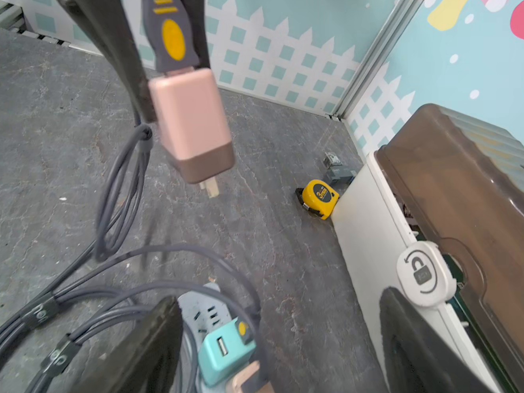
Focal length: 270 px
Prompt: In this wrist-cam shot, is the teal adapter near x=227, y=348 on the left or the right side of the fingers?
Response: left

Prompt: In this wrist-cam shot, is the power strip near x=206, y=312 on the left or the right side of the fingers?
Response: left

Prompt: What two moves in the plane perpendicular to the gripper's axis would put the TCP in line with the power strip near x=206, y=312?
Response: 2.7 in left, 5.7 in down

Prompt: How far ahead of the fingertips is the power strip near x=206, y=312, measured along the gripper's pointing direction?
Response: 4.3 in

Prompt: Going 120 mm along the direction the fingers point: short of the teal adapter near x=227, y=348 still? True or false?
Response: false

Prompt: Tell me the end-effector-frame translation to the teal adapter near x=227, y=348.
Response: 1.5 in left, 4.7 in down, 2.4 in forward

